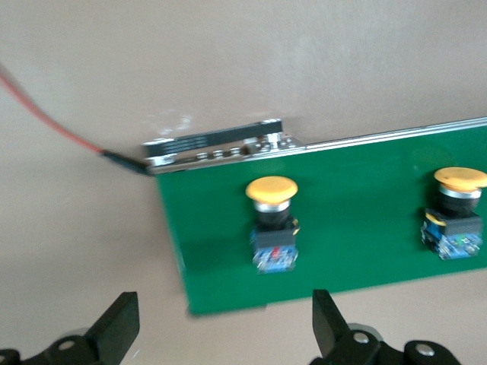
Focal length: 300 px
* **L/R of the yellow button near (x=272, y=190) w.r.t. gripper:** Right
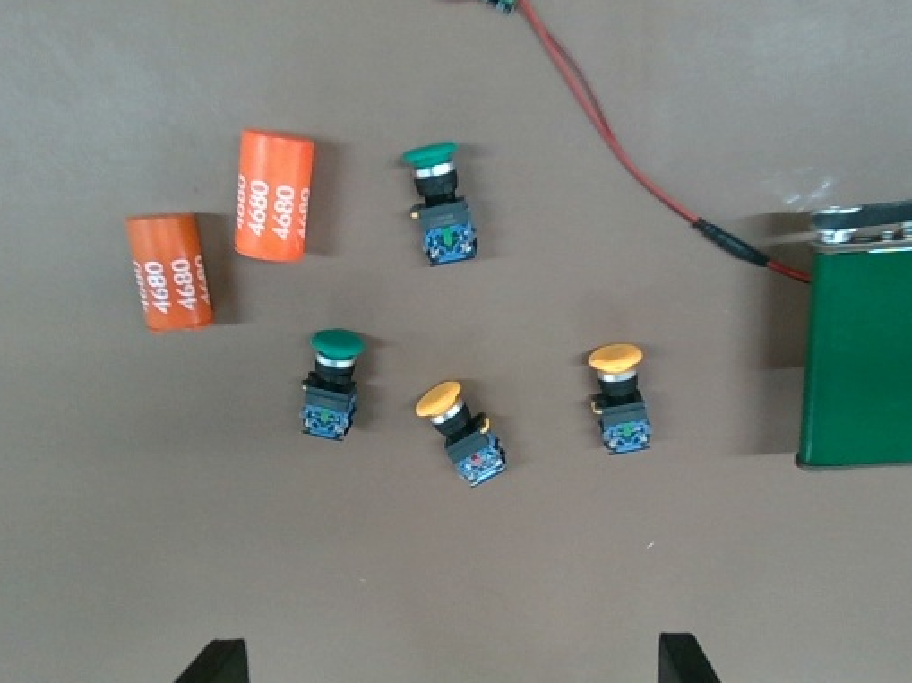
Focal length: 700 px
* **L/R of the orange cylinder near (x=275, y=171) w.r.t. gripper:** Left
